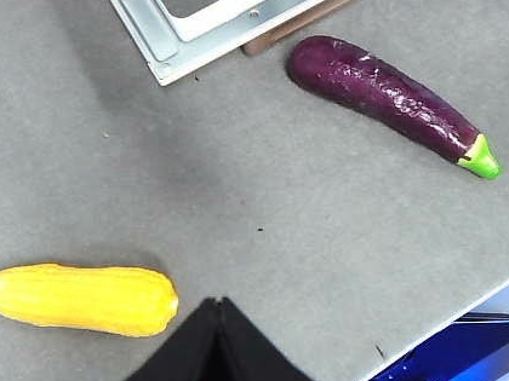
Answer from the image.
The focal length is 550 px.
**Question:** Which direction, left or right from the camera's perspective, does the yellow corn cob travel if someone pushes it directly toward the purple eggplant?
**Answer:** right

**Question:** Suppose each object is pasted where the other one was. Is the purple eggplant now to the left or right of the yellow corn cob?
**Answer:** left

